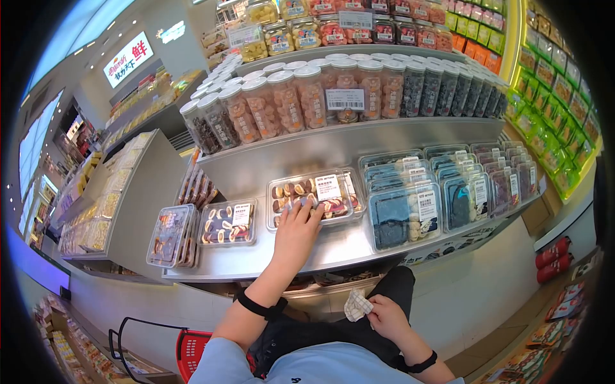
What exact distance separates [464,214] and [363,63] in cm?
49.1

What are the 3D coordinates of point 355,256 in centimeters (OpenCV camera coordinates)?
(15.2, 18.1, 61.2)

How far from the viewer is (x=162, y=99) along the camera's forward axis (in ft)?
5.106

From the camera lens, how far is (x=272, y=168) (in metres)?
0.623

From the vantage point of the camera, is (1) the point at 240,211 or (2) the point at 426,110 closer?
(2) the point at 426,110

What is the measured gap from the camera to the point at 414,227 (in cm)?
45.5

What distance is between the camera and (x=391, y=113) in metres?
0.437

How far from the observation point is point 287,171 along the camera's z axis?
60.5 cm

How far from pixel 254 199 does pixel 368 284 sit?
2.507ft

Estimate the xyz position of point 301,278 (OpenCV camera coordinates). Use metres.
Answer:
(-0.038, 0.408, 0.977)

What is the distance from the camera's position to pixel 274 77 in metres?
0.359

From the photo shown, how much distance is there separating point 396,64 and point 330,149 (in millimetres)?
316

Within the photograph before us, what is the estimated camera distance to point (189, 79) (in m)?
1.839

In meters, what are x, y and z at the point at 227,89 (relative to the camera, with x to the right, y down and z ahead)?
(-0.187, -0.254, 0.375)

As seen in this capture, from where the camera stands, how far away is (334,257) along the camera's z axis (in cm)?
62.2

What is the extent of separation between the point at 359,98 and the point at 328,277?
0.754 meters

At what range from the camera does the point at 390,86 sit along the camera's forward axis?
1.220 ft

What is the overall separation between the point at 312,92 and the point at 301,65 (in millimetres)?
84

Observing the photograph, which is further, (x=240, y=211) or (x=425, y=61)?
(x=240, y=211)

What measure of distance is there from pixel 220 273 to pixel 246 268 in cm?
9.0
